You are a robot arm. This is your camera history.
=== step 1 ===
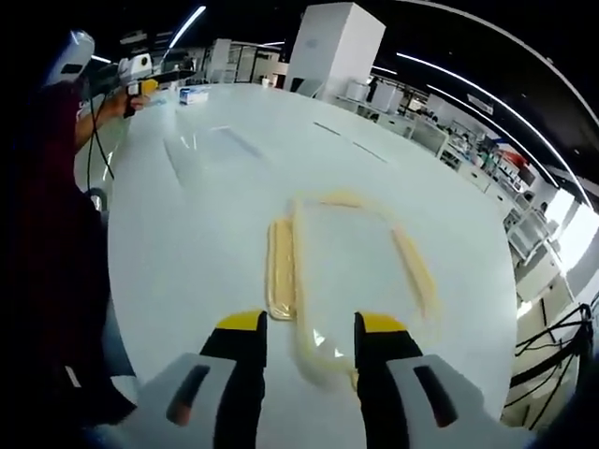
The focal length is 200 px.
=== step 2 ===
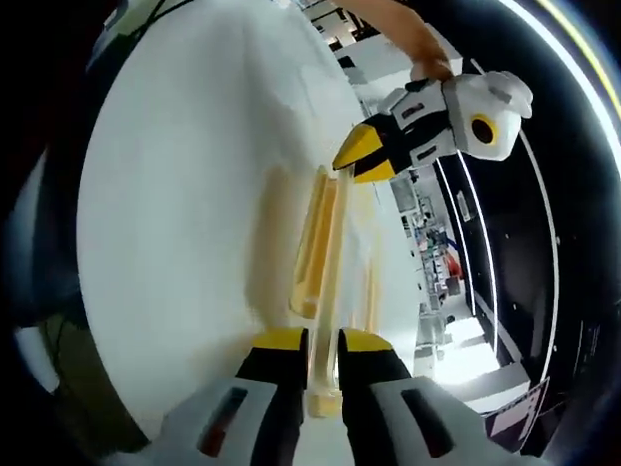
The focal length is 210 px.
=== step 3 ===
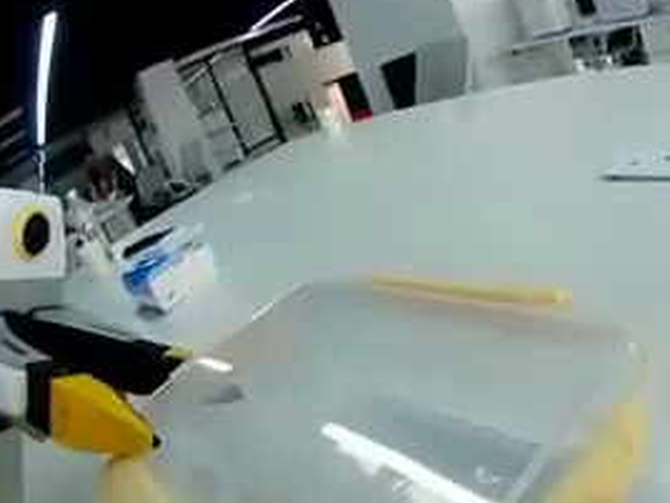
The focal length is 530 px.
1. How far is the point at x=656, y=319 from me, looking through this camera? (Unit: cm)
25
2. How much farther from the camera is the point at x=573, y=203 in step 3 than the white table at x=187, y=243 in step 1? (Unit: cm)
26
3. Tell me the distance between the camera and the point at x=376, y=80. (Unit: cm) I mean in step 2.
242
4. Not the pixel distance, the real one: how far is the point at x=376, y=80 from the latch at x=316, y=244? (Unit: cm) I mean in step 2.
335
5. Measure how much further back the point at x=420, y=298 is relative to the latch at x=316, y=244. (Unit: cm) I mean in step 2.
208
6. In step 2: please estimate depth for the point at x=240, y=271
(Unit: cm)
10
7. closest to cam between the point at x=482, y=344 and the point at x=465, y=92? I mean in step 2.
point at x=465, y=92
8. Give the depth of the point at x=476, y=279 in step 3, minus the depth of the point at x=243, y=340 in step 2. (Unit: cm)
29
